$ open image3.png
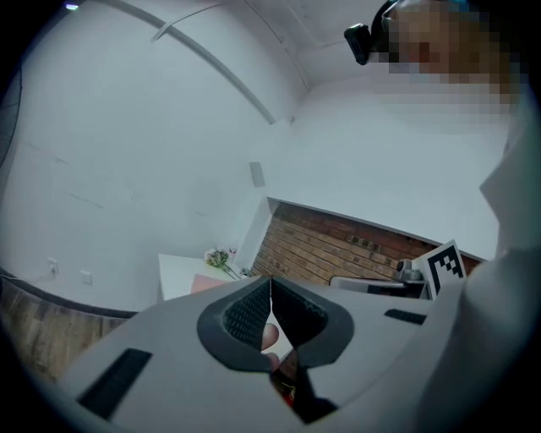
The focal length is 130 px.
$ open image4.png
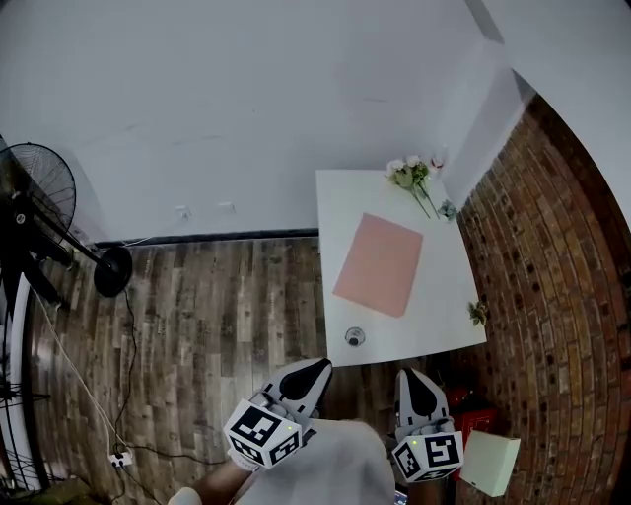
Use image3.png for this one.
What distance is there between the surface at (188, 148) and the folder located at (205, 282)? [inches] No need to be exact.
32 inches
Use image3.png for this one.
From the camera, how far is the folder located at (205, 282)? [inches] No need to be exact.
22 inches
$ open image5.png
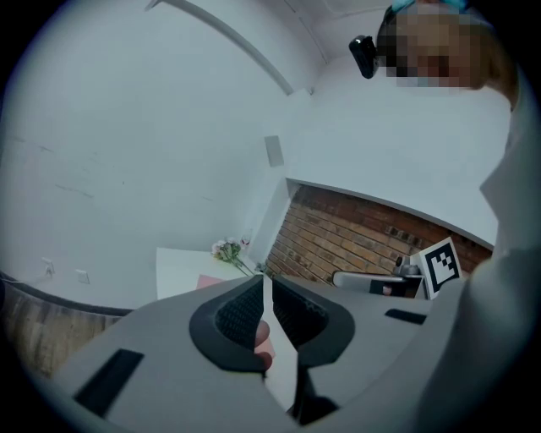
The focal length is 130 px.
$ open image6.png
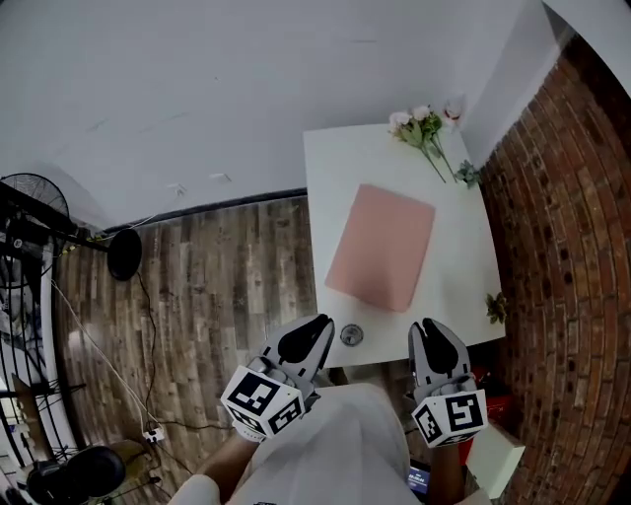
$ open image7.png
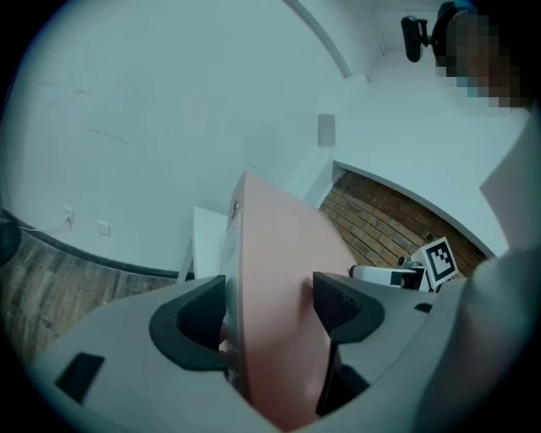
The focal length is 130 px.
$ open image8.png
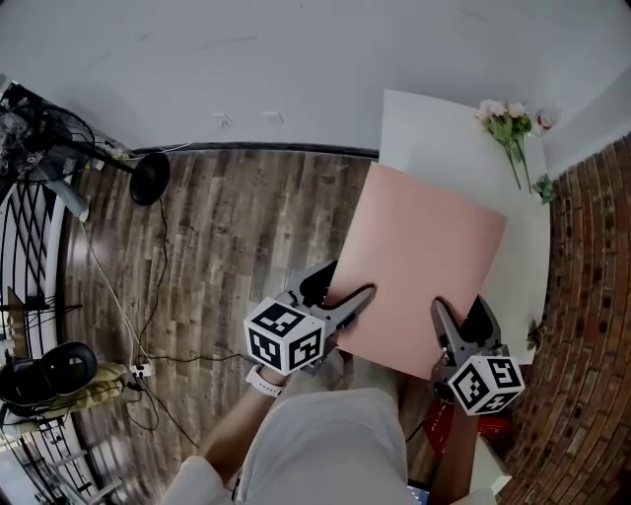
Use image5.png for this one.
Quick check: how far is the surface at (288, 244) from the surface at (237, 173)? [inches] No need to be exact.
25 inches
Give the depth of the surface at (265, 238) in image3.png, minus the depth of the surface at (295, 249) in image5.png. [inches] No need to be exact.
11 inches
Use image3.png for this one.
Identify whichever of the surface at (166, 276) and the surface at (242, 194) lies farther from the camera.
the surface at (242, 194)
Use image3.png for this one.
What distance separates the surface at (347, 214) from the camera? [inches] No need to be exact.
28 inches
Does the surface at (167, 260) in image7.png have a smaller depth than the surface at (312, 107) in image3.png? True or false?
true
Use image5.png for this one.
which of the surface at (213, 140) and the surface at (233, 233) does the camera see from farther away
the surface at (233, 233)
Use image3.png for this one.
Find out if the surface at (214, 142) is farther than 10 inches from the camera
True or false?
true
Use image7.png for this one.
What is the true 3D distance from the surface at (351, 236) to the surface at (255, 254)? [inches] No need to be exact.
34 inches
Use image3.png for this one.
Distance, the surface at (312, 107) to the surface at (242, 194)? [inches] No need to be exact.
50 inches
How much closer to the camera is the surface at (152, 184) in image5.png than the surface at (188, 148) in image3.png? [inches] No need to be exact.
8 inches
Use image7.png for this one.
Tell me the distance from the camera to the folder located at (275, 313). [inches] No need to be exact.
3 inches
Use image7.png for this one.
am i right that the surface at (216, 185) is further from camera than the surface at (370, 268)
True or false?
true
